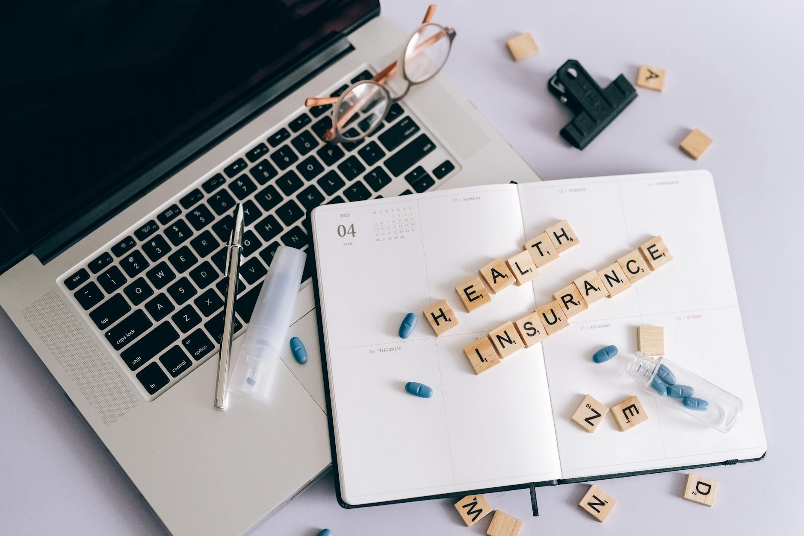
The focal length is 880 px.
**In the actual world, the laptop keyboard near (x=197, y=224) is how far from point (x=246, y=115)?**
approximately 8.8 centimetres

**Depth to the glass vial near (x=685, y=391), please.**
approximately 59.8 centimetres

**What's the distance from my viewpoint to the notebook page near (x=383, y=360)?**
approximately 59.6 centimetres

**What distance is there between the silver pen near (x=229, y=307) and the glass vial near (x=685, y=391)?**
approximately 31.3 centimetres

**Camera-wise, the open planner notebook or point (x=473, y=65), which is closer?**
the open planner notebook

**How far away does the laptop keyboard sit from the point where this was shot?**
approximately 61.6 centimetres

**What is the depth value of the silver pen?**
approximately 59.1 centimetres

**Checking: how far is the black binder clip near (x=589, y=101) from the notebook page near (x=383, y=360)?**
approximately 25.8 centimetres

